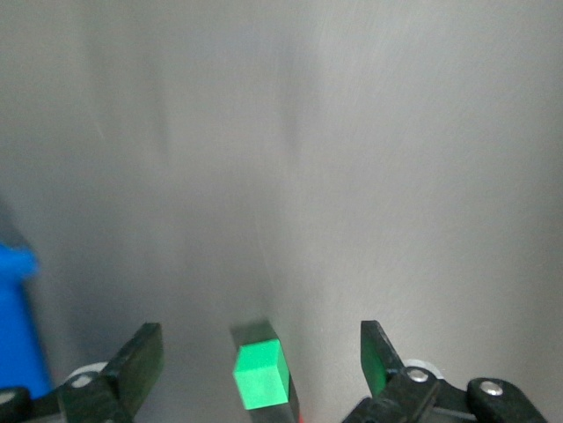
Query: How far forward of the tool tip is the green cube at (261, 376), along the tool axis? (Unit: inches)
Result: 3.6 in
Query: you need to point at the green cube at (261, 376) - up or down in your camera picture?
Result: down
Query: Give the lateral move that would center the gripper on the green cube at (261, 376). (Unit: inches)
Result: 0.3 in to the left
